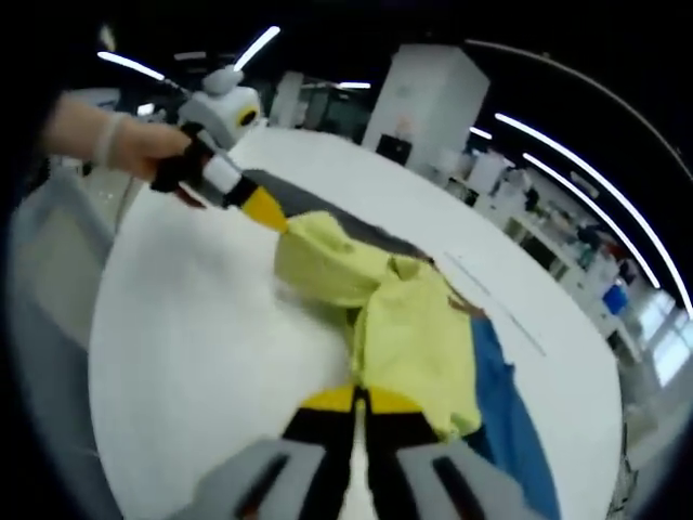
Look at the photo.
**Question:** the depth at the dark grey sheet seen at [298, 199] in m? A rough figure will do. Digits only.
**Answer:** 0.41

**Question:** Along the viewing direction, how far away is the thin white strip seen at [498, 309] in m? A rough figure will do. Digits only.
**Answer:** 0.34

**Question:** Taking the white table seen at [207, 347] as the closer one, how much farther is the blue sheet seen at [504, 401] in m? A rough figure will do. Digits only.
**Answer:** 0.04

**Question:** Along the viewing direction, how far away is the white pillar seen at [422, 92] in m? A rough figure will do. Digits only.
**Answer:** 1.98

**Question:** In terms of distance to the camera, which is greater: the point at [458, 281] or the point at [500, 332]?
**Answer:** point at [458, 281]

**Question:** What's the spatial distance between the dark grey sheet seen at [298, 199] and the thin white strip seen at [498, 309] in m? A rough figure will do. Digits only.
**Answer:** 0.43

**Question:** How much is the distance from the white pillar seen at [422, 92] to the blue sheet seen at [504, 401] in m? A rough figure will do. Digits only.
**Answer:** 3.05

